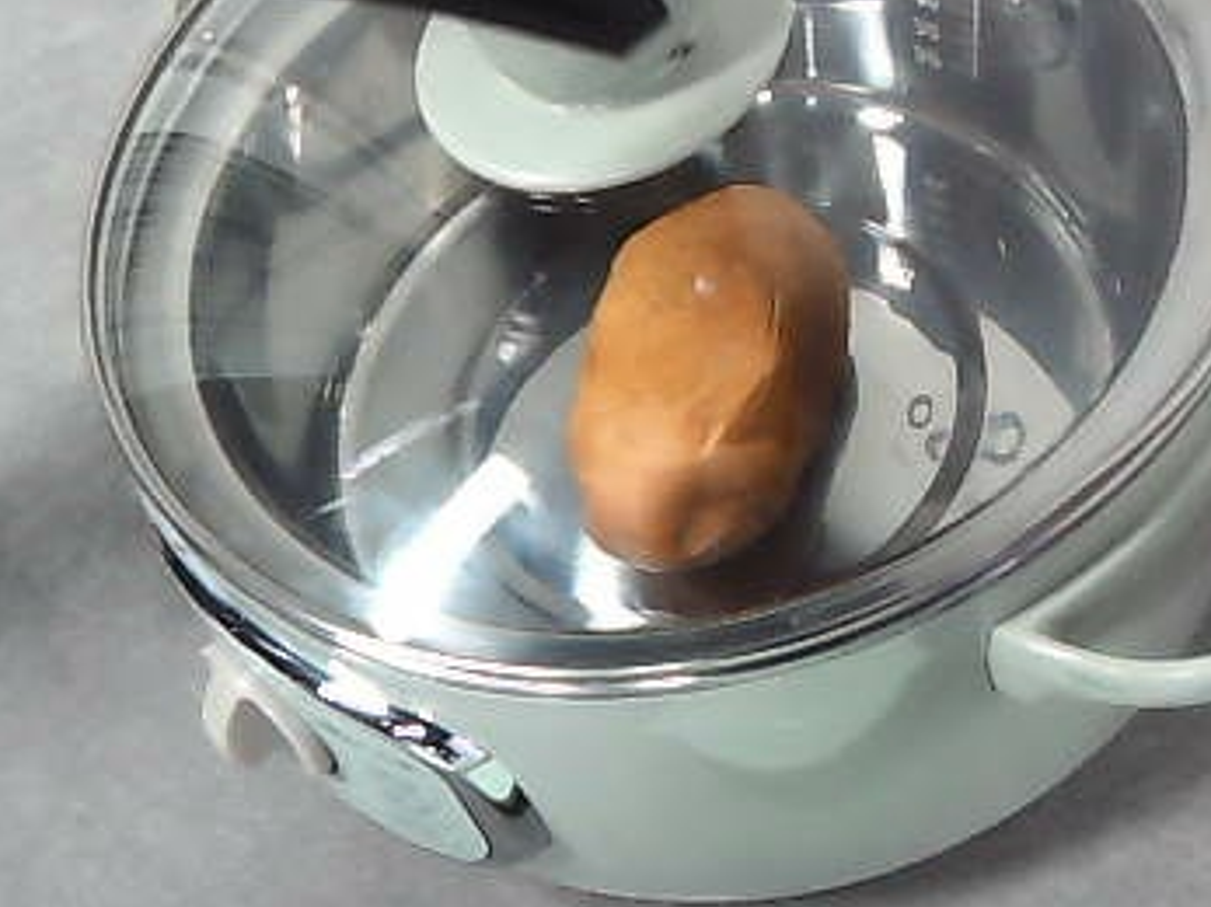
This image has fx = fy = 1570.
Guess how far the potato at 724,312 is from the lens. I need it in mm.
Around 337 mm.
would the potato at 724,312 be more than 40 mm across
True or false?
True.
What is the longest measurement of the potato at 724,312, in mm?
Around 89 mm.
